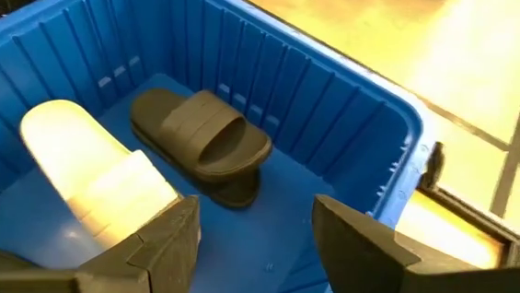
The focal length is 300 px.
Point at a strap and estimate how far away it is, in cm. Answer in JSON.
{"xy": [195, 122], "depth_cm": 35.5}
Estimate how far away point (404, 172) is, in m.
0.256
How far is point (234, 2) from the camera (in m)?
0.356
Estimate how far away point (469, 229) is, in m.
0.467
